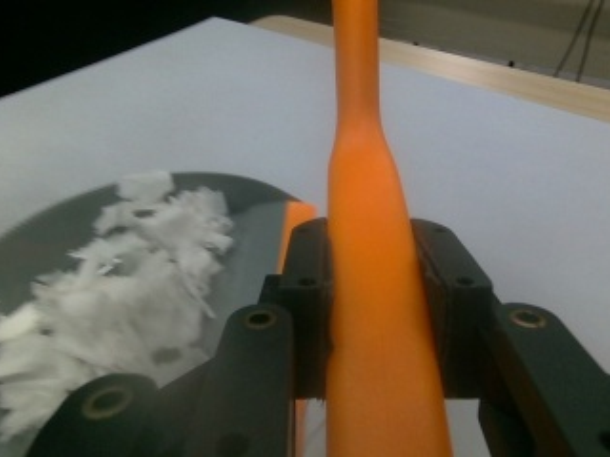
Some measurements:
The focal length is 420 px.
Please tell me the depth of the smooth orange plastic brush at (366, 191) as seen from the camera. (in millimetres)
126 millimetres
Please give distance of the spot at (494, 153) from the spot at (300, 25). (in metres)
0.368 metres
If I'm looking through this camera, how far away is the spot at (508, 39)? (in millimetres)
1232 millimetres
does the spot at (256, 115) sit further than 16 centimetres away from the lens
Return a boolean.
True
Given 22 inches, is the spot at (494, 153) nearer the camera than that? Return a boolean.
True
